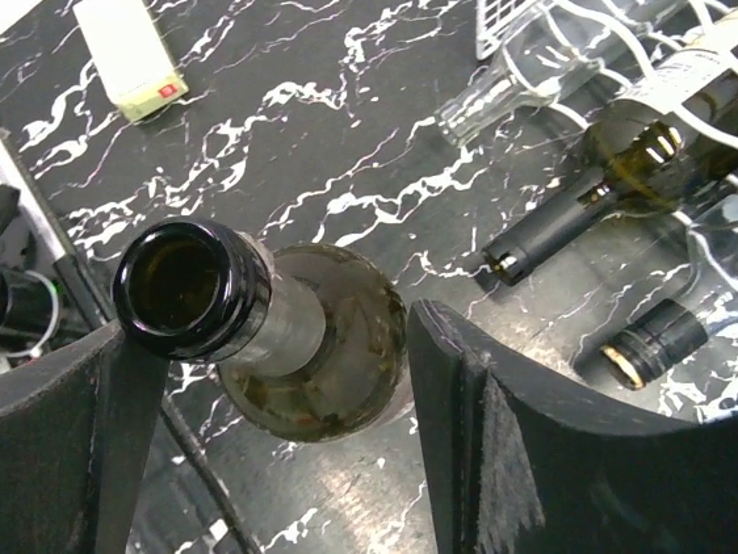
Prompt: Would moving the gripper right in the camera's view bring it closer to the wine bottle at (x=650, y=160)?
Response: yes

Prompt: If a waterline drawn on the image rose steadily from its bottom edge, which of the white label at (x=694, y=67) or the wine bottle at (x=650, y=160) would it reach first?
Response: the wine bottle

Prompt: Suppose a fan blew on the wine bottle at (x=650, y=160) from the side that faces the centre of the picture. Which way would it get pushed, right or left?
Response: right

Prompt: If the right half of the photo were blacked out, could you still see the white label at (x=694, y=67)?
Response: no

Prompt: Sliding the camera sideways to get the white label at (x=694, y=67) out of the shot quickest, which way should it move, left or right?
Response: left

